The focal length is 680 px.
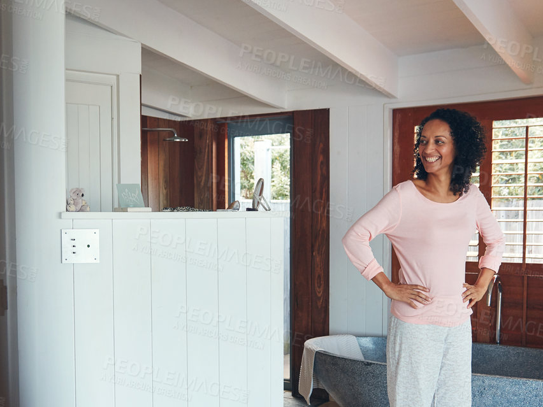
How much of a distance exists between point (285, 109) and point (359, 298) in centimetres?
129

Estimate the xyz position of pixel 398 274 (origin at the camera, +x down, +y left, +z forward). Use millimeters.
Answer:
(437, -767, 4199)

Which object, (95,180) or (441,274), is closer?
(441,274)

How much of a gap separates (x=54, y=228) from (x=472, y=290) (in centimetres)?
134

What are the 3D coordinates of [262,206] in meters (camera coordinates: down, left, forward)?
(0.01, 0.03, 2.23)

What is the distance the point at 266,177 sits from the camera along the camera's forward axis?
15.2 ft

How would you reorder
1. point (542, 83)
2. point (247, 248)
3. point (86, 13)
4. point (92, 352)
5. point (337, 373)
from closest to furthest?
point (92, 352)
point (247, 248)
point (86, 13)
point (337, 373)
point (542, 83)

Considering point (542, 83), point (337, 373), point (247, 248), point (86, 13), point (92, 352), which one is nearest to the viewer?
point (92, 352)

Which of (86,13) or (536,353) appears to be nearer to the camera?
(86,13)

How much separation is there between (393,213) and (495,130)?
2.00 meters

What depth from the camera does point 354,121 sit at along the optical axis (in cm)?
425

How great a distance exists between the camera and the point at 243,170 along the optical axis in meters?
4.60

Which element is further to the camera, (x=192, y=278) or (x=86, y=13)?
(x=86, y=13)

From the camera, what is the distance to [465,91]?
3.98m

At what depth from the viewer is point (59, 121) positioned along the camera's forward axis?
65.3 inches

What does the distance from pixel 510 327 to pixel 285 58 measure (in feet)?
6.50

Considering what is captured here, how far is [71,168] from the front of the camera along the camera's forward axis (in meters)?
2.96

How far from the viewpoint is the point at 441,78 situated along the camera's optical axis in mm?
4052

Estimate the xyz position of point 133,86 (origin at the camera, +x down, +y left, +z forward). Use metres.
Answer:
(-0.53, 0.64, 3.12)

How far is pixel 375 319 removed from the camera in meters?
4.12

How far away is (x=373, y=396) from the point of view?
3067 millimetres

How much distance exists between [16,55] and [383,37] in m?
3.59

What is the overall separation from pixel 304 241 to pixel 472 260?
100 centimetres
